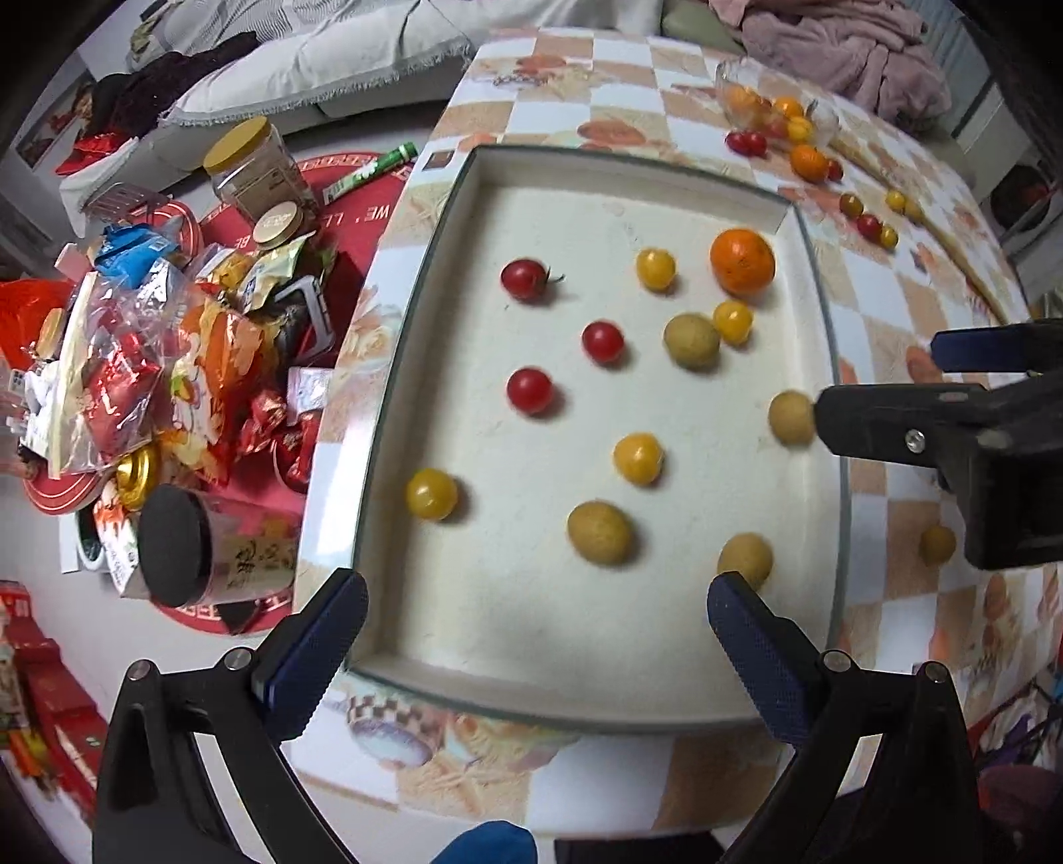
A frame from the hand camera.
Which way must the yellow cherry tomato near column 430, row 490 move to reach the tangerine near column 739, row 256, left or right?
Right
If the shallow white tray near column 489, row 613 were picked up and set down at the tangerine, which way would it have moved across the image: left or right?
Right
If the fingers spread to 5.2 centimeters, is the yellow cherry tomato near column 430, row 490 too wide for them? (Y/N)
N
